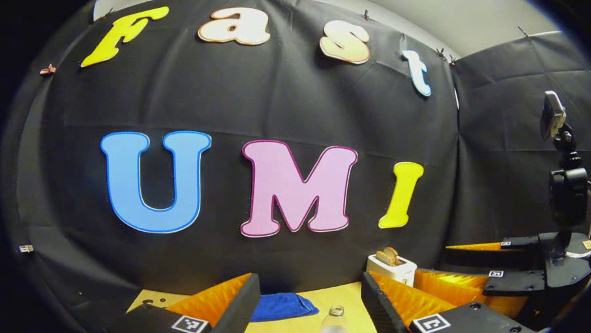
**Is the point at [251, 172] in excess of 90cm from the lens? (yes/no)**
no

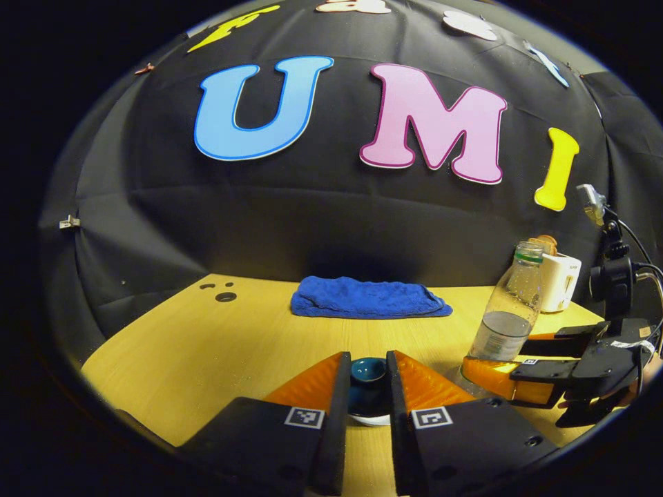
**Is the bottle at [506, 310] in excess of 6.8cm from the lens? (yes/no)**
yes

